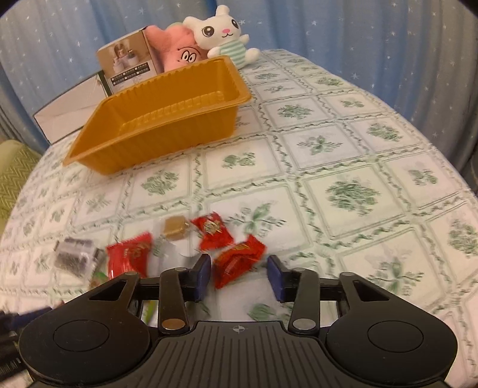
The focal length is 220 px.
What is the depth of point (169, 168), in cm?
27.1
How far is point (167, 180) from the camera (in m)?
0.258
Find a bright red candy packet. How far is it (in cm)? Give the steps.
Position in the image: (234, 261)
Edge pixels: (214, 276), (262, 243)
Size in pixels = √((262 − 214)² + (276 − 243)²) = 58 px
Actual size ≈ 4.5 cm
Depth = focal length × actual size ÷ size in pixels = 220 × 4.5 ÷ 58 = 17.1 cm
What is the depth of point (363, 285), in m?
0.074
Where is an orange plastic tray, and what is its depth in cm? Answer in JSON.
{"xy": [115, 142], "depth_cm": 23.1}
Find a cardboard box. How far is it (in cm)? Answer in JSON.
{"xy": [128, 61], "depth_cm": 41.3}
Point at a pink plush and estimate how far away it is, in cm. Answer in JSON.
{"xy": [176, 46], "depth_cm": 42.7}
